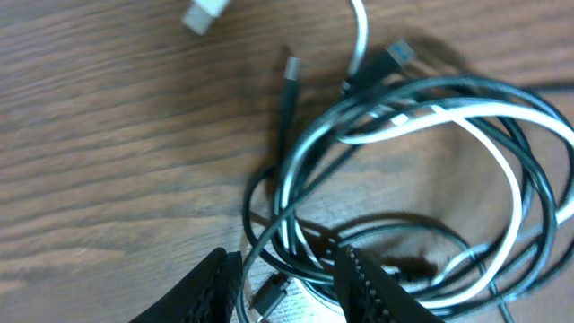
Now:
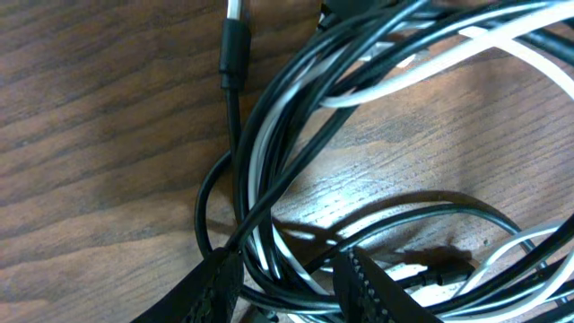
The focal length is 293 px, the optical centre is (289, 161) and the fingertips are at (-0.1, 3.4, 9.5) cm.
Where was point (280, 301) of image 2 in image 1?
[294, 269]
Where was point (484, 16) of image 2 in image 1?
[445, 102]
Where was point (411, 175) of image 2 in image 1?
[395, 199]
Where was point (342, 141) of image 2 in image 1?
[350, 168]
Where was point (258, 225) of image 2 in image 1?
[286, 219]
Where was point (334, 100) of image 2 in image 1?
[350, 139]
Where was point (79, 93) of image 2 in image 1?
[180, 112]
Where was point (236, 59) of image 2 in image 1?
[287, 105]
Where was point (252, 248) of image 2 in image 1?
[279, 233]
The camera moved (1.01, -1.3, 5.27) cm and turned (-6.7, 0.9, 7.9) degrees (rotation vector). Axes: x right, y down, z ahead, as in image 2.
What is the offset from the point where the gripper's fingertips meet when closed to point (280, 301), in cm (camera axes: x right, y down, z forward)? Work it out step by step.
Same point in image 1: (294, 269)
Lens distortion: small
Without the rotation = (294, 269) rotated by (6.7, -0.9, -7.9) degrees = (301, 230)
Parallax in y = 230 - 301 = -71 px
Pixels from centre = 230 - 161 = 69 px
Depth = (focal length * move down - pixels from centre * move ahead) / parallax = (293 * (-1.3) - 69 * 5.27) / (-71) = (-380.9 - 363.63) / (-71) = -744.53 / (-71) = 10.5 cm
Right of the camera = (x - centre x) * depth / focal length = (280 - 289) * 10.5 / 293 = -0.3 cm
Down from the camera = (y - centre y) * depth / focal length = (301 - 161) * 10.5 / 293 = 5.0 cm
Offset = (right, down, depth) - fingertips = (-0.3, 5.0, 10.5) - (-0.1, 3.4, 9.5) = (-0.2, 1.6, 1.0) cm
Between the fingers? no
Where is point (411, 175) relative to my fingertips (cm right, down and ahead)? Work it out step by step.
Same point in image 1: (395, 199)
Lens distortion: small
Without the rotation = (395, 199) rotated by (6.7, -0.9, -7.9) degrees = (391, 150)
Parallax in y = 150 - 175 = -25 px
Pixels from centre = 150 - 161 = -11 px
Depth = (focal length * move down - pixels from centre * move ahead) / parallax = (293 * (-1.3) - (-11) * 5.27) / (-25) = (-380.9 - (-57.97)) / (-25) = -322.93 / (-25) = 12.9 cm
Right of the camera = (x - centre x) * depth / focal length = (411 - 289) * 12.9 / 293 = 5.4 cm
Down from the camera = (y - centre y) * depth / focal length = (175 - 161) * 12.9 / 293 = 0.6 cm
Offset = (right, down, depth) - fingertips = (5.4, 0.6, 12.9) - (-0.1, 3.4, 9.5) = (5.5, -2.8, 3.4) cm
Between the fingers? no
